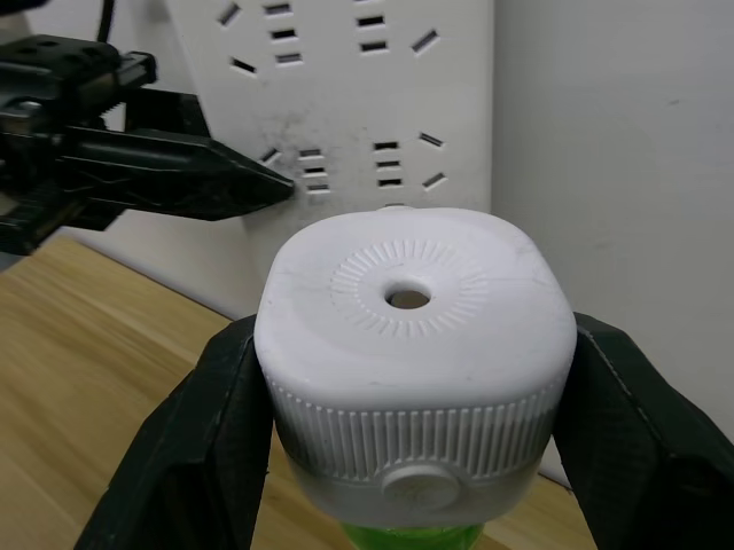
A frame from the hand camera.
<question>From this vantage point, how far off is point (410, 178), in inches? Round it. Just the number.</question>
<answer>7</answer>
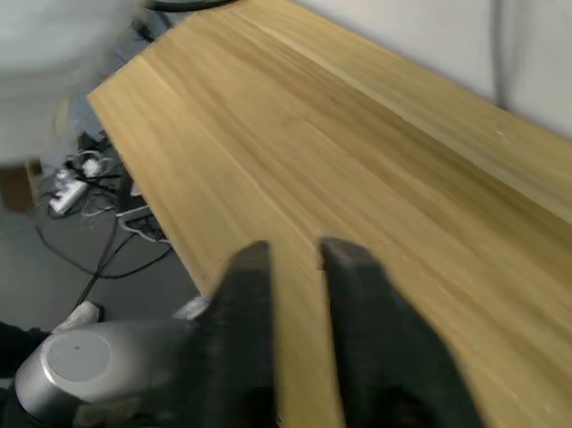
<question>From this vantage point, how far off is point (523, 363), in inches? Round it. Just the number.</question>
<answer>11</answer>
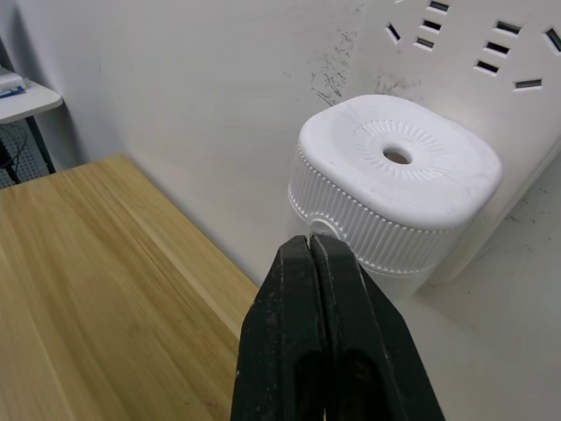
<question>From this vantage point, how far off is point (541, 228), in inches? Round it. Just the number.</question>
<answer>5</answer>
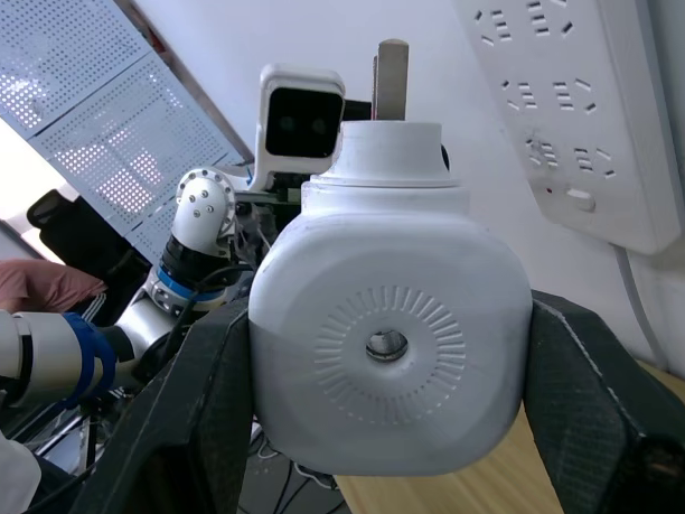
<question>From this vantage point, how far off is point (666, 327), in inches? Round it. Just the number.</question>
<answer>13</answer>
